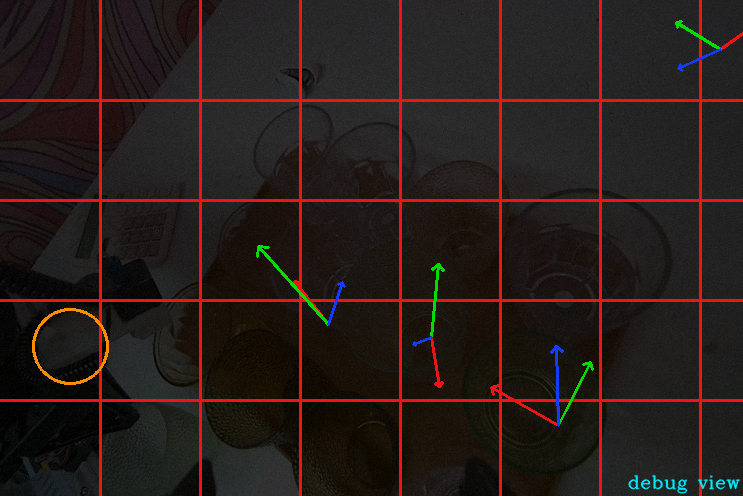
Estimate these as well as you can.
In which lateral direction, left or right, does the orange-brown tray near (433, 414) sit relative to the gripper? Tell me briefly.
Right, I think.

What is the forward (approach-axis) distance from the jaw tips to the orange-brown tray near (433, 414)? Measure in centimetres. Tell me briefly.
15.9 cm.

